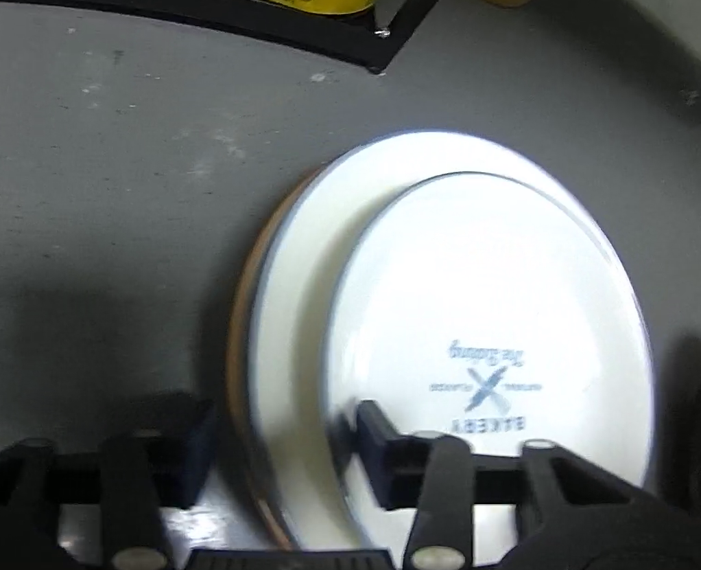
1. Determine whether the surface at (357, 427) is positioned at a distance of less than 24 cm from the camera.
yes
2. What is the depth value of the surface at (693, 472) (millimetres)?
The range from the camera to the surface at (693, 472) is 257 mm.
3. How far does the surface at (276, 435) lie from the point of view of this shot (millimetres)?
The camera sees the surface at (276, 435) at a depth of 136 mm.
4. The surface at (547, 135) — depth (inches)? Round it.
The depth of the surface at (547, 135) is 12 in.
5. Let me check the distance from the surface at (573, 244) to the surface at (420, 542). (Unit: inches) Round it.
The Euclidean distance from the surface at (573, 244) to the surface at (420, 542) measures 7 in.
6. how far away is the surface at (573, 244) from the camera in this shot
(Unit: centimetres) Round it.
The surface at (573, 244) appears at a camera distance of 20 cm.
